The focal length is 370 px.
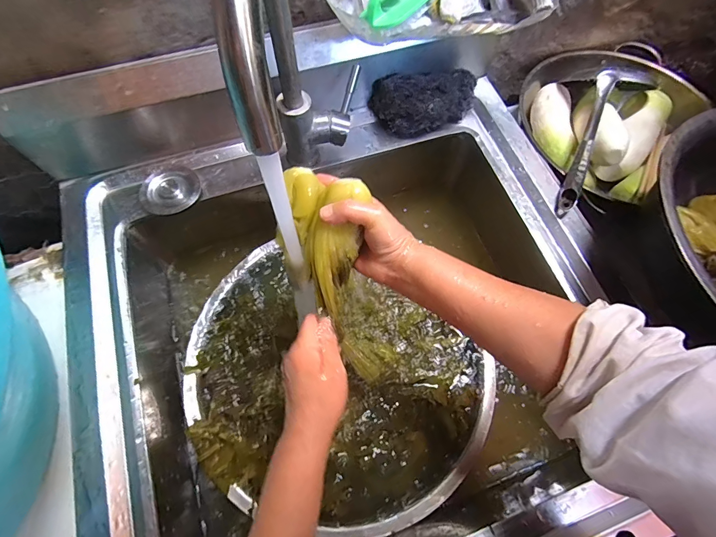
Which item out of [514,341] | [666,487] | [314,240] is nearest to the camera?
[666,487]

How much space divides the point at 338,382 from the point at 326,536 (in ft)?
0.896

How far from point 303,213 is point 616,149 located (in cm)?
52.0

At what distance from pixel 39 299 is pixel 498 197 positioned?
2.280 ft

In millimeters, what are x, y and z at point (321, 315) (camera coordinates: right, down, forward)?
(-36, 47, 363)

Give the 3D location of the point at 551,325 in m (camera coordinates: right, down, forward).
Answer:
(0.154, 0.045, 0.291)

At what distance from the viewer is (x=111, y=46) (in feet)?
1.541

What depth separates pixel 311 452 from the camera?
0.994ft

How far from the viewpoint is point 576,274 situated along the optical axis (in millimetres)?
502

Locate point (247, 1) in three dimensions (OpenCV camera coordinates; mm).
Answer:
(-52, -126, 173)

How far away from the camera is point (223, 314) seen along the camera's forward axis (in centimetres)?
57.6

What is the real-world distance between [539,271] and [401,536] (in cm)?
39.7

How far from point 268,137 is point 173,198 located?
383 mm

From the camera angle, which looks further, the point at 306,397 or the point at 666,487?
the point at 306,397

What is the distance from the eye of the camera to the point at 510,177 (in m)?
0.561

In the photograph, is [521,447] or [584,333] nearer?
[584,333]

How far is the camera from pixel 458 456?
20.19 inches

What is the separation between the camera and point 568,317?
0.953ft

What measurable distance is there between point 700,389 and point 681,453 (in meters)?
0.042

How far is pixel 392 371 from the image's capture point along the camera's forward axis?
549mm

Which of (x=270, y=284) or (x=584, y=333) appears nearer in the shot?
(x=584, y=333)

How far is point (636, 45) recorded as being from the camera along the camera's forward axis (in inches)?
28.97

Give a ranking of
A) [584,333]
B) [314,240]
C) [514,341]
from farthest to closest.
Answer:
[314,240] > [514,341] > [584,333]
